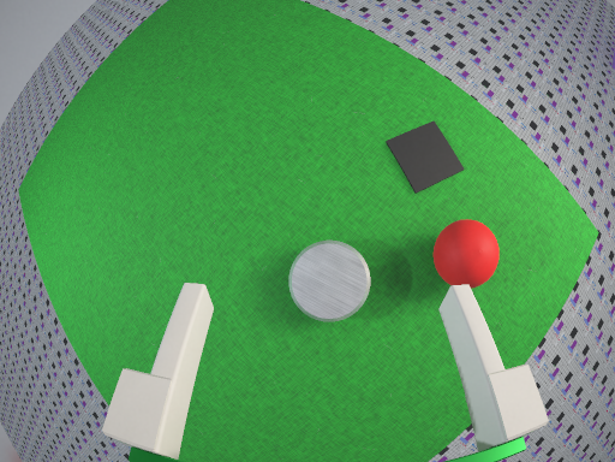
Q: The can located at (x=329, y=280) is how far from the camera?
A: 281 mm
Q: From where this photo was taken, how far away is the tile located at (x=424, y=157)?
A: 316 mm
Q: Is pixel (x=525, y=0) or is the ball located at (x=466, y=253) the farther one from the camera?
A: pixel (x=525, y=0)
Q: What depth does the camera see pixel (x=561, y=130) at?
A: 1032 mm
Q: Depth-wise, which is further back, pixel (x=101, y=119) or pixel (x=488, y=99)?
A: pixel (x=488, y=99)
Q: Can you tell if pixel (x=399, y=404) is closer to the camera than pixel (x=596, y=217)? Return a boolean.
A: true
